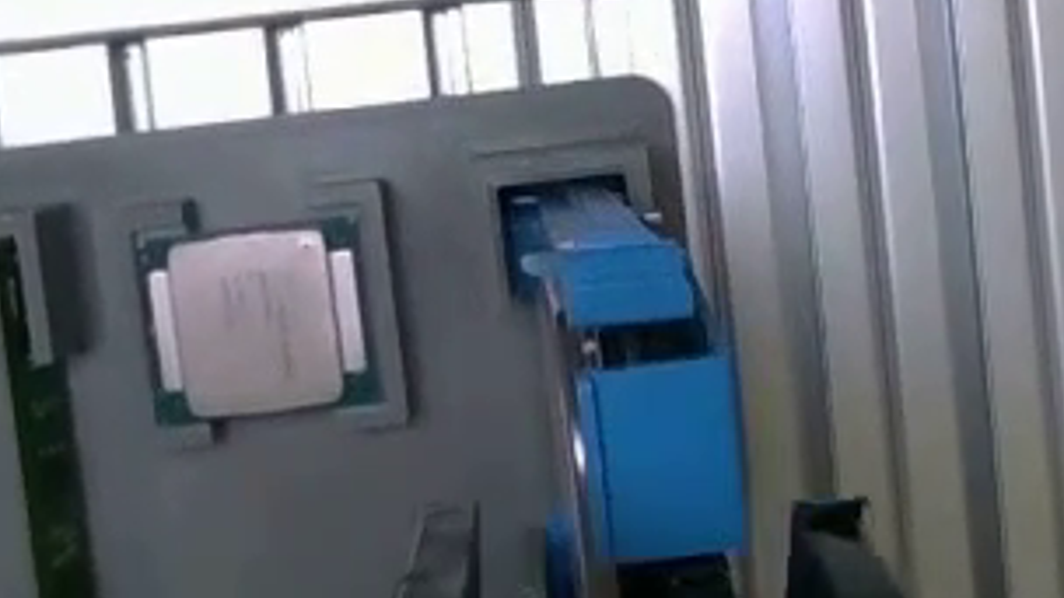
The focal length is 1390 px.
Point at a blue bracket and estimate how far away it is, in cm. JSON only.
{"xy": [652, 389], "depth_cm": 18.3}
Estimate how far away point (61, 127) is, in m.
0.341
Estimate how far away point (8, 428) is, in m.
0.334
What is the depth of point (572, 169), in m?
0.321
